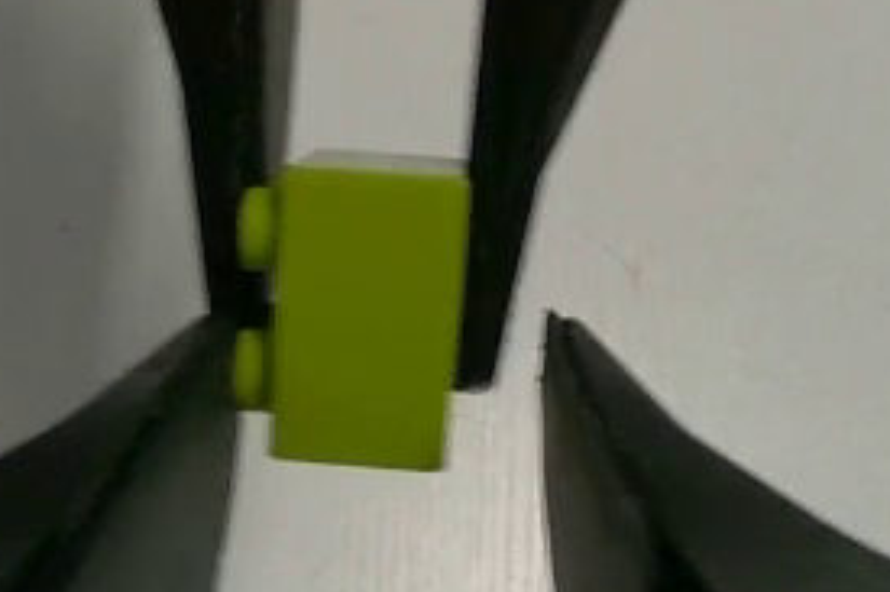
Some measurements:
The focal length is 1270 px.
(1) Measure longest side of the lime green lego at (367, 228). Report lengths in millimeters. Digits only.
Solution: 33
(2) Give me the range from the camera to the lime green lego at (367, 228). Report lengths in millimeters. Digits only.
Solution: 135
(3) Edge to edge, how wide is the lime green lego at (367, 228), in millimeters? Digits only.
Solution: 20
